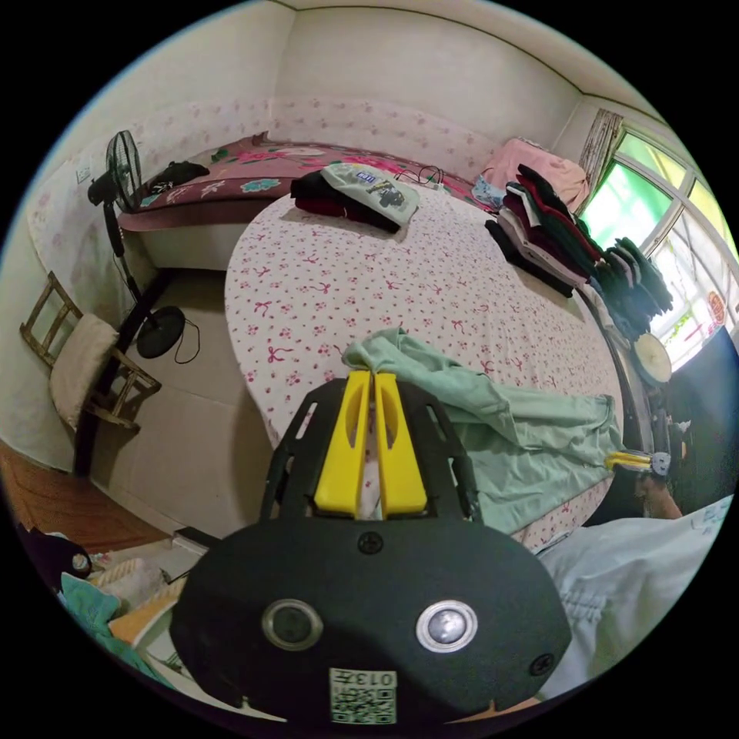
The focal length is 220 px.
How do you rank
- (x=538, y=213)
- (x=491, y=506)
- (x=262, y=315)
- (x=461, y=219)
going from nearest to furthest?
1. (x=491, y=506)
2. (x=262, y=315)
3. (x=538, y=213)
4. (x=461, y=219)

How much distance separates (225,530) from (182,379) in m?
0.86

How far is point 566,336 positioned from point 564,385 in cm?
22.0

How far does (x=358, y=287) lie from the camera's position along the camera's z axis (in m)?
0.36

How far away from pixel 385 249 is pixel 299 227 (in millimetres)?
210

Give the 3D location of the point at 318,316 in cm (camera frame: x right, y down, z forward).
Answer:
(-8.2, -8.7, 31.3)

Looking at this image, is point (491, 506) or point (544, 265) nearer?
point (491, 506)

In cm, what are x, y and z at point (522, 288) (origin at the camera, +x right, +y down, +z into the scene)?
(44.8, -25.7, 52.7)

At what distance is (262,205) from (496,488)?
1.21 meters

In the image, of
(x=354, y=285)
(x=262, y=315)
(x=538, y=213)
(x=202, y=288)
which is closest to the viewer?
(x=262, y=315)

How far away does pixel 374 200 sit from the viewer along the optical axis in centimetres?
40.4

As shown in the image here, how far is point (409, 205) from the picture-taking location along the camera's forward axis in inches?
17.10

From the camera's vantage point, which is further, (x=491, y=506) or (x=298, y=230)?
(x=298, y=230)

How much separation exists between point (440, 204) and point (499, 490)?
989 millimetres

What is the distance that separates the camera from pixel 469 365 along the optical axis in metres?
0.33

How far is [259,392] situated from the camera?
0.24 meters

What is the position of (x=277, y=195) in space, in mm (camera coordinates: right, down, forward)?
(-402, -753, 677)

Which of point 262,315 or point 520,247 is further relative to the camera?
point 520,247

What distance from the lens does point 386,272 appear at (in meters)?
0.40

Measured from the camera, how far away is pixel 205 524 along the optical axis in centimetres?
71.7

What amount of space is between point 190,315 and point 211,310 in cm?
16.8

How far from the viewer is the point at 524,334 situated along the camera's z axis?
1.376 feet

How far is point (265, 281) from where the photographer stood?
1.071 ft
